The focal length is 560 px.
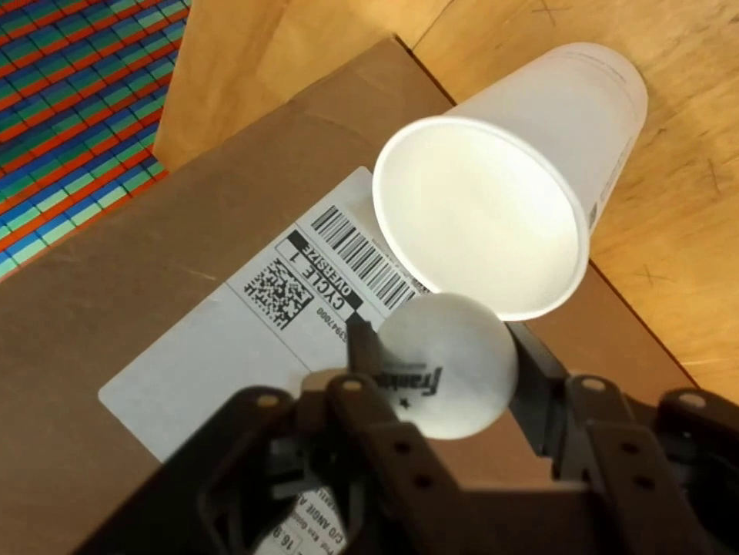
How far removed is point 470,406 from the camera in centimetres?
14.3

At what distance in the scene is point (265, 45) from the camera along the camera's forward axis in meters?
0.378

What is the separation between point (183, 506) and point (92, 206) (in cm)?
78.8

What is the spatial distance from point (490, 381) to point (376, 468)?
6.1 cm

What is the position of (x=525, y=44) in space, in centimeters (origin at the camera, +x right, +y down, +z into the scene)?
(7.3, -11.0, 27.2)

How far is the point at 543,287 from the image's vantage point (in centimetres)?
21.5

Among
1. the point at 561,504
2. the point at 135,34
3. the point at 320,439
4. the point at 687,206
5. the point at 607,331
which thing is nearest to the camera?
the point at 561,504

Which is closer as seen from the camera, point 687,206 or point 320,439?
point 320,439

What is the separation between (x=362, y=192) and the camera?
0.259 meters

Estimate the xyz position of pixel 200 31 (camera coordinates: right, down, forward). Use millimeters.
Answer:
(-124, -180, 408)

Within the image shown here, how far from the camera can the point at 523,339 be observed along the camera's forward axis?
156mm

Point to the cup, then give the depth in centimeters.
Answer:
(581,132), 20.1 centimeters

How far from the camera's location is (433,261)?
24.5 centimetres

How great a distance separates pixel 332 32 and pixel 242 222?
16.8 cm

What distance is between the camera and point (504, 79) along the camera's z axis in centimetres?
23.1

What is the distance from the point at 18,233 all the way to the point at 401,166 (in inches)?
27.09

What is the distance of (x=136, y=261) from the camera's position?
0.203m

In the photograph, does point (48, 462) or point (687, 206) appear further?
point (687, 206)

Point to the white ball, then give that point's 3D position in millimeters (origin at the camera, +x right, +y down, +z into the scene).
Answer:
[459,348], at (22, 18, 142)
